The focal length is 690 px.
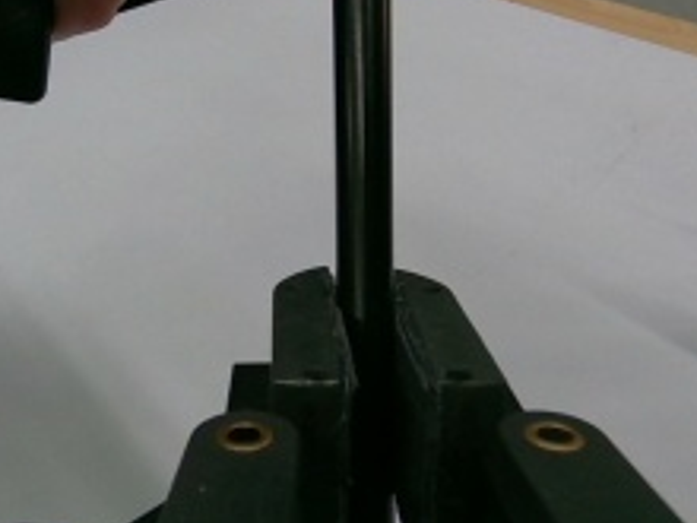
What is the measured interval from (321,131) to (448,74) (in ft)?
0.316

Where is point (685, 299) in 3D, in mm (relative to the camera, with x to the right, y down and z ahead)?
(126, 14, 267)

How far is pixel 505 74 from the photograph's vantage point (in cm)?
41.5

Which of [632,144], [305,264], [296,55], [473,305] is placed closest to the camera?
[473,305]

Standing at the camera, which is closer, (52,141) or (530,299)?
(530,299)

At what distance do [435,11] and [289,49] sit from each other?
0.369ft

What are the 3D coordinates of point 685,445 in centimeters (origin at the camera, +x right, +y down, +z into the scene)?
(10.4, 5.7, 21.8)

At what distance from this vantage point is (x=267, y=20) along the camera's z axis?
1.611 ft

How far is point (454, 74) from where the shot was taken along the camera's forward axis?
0.418 metres

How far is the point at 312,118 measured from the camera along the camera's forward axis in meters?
0.381

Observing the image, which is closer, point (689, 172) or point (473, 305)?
point (473, 305)

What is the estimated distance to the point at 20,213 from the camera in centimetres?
31.8

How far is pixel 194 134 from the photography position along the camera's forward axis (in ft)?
1.215

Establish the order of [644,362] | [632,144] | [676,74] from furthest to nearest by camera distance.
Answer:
[676,74], [632,144], [644,362]

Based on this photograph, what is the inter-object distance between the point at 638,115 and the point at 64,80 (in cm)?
33.6

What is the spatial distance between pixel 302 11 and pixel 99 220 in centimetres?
26.3

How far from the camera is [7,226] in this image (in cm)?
31.1

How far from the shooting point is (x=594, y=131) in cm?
36.2

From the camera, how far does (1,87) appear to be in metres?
0.125

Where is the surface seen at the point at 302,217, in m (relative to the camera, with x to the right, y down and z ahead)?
(-0.021, -0.020, 0.312)

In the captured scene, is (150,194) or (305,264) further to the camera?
(150,194)

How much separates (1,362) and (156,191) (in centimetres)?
11.7

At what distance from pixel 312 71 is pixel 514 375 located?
0.256 m
